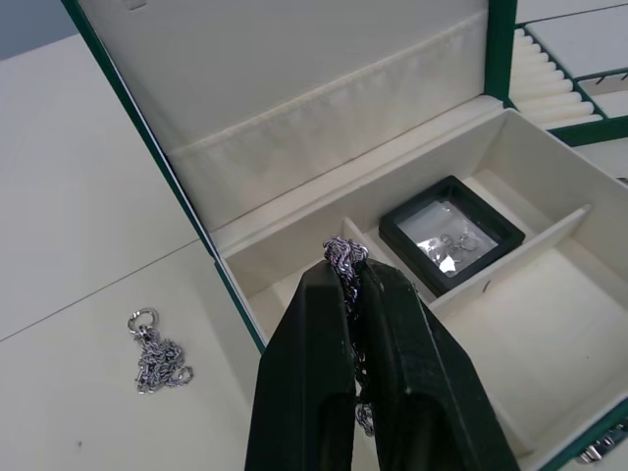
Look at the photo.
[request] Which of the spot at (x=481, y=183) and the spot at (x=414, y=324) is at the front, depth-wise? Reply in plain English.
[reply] Between the spot at (x=481, y=183) and the spot at (x=414, y=324), the one closer to the camera is the spot at (x=414, y=324).
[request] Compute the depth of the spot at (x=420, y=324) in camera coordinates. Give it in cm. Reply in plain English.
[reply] The distance between the camera and the spot at (x=420, y=324) comes out to 7.0cm.
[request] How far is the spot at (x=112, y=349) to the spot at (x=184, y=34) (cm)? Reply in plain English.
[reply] Taking depth into account, the spot at (x=112, y=349) and the spot at (x=184, y=34) are 21.0cm apart.
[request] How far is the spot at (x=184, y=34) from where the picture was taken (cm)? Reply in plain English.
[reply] The spot at (x=184, y=34) appears at a camera distance of 16.9cm.
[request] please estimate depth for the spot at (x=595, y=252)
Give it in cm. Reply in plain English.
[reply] The distance between the camera and the spot at (x=595, y=252) comes out to 25.6cm.
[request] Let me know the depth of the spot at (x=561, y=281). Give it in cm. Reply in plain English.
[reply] The distance between the camera and the spot at (x=561, y=281) comes out to 25.4cm.
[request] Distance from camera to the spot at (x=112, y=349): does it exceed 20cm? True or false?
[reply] true
